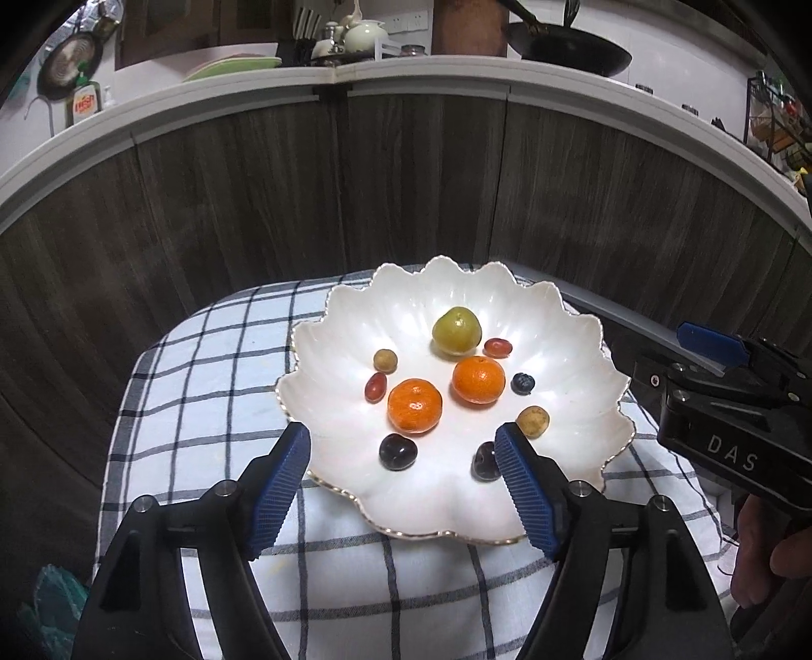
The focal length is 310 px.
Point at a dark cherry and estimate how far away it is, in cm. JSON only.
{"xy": [399, 452], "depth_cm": 21.6}
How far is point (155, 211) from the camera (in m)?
0.341
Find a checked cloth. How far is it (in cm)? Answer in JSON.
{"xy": [345, 590], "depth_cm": 16.1}
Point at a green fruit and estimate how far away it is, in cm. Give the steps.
Position in the image: (458, 331)
Edges: (440, 347), (475, 317)
Span in the image = sqrt((475 - 440)^2 + (347 - 317)^2) = 46 px
True span: about 4.5 cm
Depth = focal length * true span / span in the image = 310 * 4.5 / 46 = 30.3 cm
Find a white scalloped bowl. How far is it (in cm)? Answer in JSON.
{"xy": [435, 498], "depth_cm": 20.5}
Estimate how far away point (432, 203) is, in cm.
58.5
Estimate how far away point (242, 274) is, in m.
0.556
